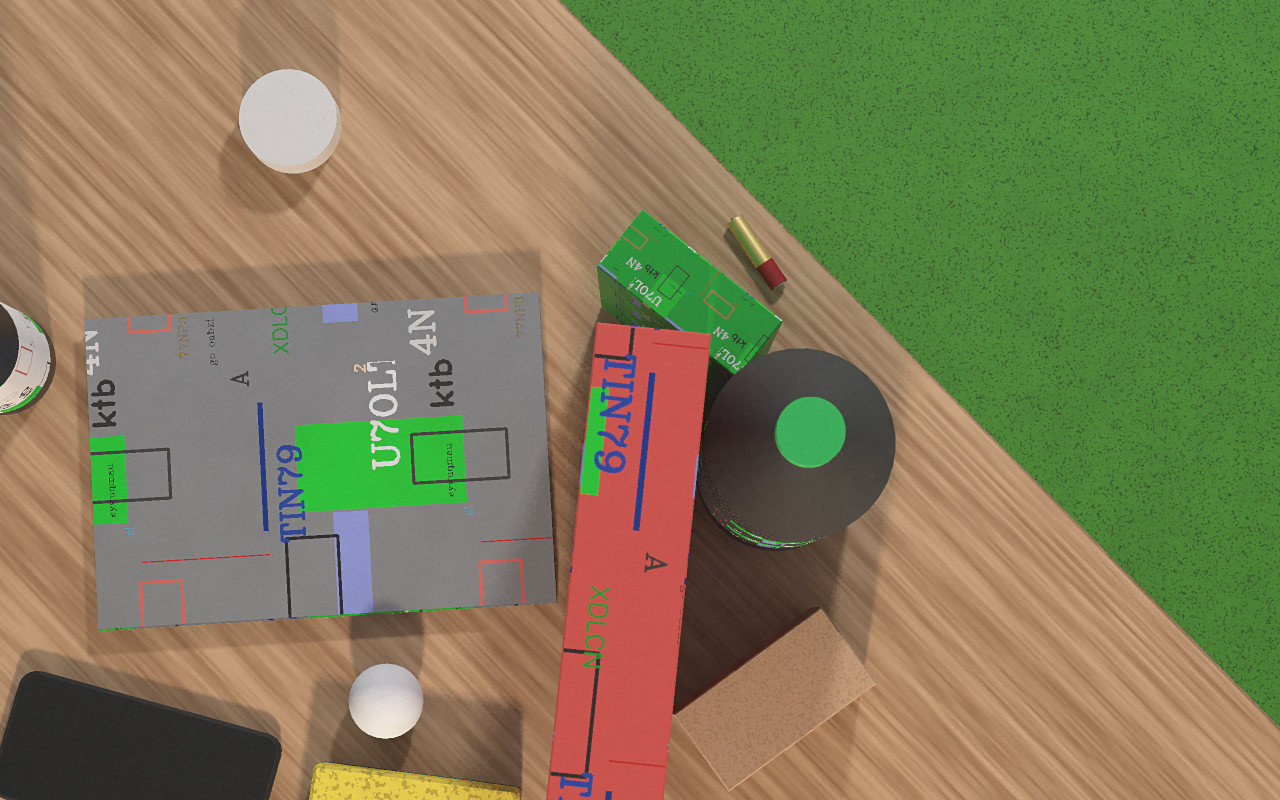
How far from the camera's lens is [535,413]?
1.496 m

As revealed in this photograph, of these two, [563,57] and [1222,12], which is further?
[1222,12]

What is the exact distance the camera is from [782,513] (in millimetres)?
1254

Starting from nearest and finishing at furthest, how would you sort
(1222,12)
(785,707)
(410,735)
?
(785,707), (410,735), (1222,12)

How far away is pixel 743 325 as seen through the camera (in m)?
1.340

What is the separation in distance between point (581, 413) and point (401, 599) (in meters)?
0.141

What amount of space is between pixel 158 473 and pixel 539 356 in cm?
21.5

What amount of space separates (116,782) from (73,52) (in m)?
0.401

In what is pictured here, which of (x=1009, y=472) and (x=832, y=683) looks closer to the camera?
(x=832, y=683)

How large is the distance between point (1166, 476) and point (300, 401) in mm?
1013

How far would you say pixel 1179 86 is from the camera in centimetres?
232.1

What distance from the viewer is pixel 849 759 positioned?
1.494m

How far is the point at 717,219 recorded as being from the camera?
4.978 ft

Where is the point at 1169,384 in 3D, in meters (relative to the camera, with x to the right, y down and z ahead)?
(0.441, -0.013, 2.301)

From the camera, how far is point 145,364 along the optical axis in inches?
58.98

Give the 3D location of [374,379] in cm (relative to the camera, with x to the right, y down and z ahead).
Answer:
(-14.4, -1.1, 149.8)

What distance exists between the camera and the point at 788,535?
1.270 metres
